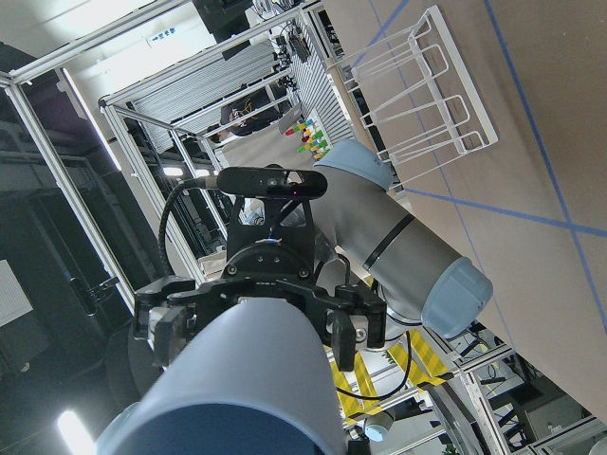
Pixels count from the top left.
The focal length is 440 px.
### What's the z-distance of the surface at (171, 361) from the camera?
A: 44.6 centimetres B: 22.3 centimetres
B: 22.3 centimetres

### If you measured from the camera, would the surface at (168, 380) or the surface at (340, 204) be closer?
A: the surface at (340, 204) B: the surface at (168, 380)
B: the surface at (168, 380)

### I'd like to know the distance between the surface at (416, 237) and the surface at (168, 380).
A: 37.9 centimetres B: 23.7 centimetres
A: 37.9 centimetres

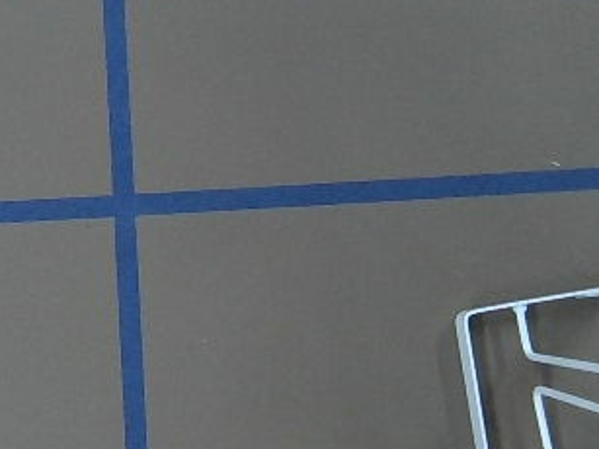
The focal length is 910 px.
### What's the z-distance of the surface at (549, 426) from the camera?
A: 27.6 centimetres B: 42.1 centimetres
B: 42.1 centimetres

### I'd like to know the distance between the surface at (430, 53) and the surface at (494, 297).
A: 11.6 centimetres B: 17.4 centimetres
A: 11.6 centimetres

